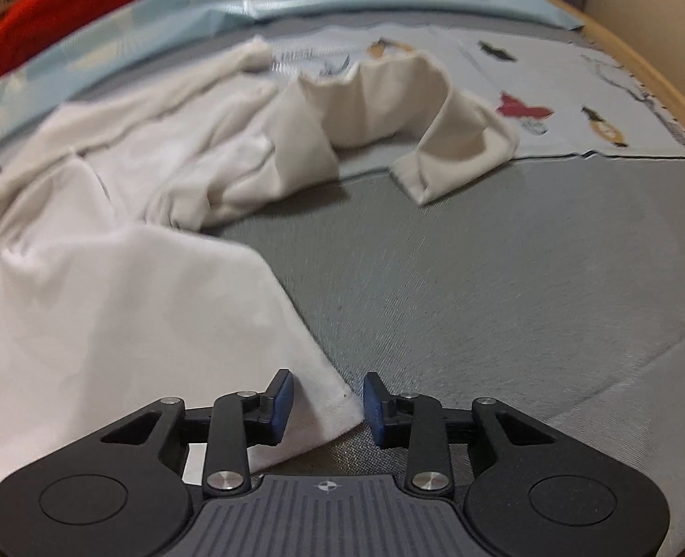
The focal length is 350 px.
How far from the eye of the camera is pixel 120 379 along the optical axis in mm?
151

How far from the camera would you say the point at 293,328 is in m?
0.168

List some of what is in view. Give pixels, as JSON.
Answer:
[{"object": "red garment", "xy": [53, 18]}, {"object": "pale blue sheet", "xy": [98, 36]}]

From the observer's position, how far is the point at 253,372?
15.9 cm

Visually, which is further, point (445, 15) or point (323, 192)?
point (445, 15)

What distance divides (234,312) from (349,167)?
161mm

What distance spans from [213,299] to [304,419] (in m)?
0.081

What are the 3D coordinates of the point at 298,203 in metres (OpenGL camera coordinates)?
(-0.033, 0.056, -0.256)

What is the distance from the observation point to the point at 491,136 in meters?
0.263

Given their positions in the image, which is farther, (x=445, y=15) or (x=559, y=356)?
(x=445, y=15)

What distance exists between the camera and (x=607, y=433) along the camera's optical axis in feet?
0.537

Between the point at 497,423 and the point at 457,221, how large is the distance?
0.192 meters

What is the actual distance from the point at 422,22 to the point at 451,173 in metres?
0.394

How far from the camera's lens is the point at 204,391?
0.154 meters

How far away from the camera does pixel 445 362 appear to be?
196 millimetres

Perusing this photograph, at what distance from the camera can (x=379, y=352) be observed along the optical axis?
201mm

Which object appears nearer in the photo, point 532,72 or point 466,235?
point 466,235

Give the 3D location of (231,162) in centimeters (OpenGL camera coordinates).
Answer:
(-7.7, 8.2, -22.7)
